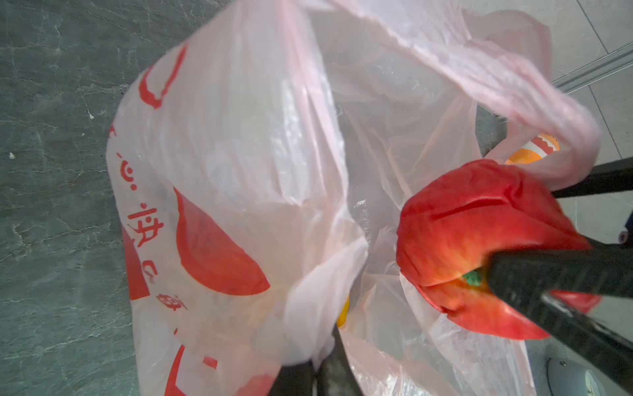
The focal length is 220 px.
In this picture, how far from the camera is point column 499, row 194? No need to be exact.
Depth: 3 in.

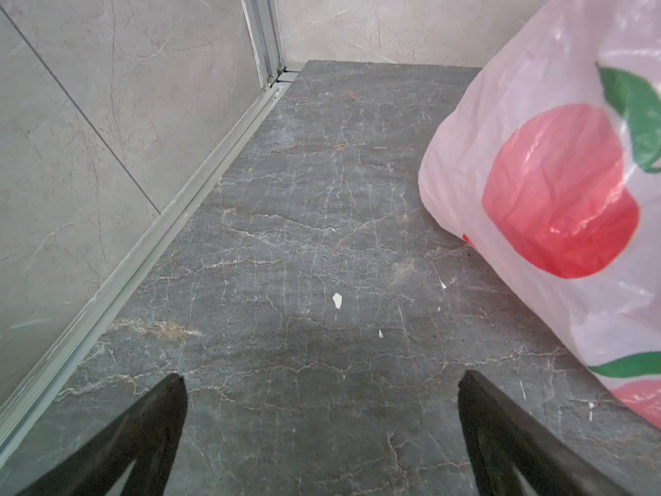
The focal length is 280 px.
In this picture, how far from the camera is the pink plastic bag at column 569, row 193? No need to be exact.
Depth: 4 in.

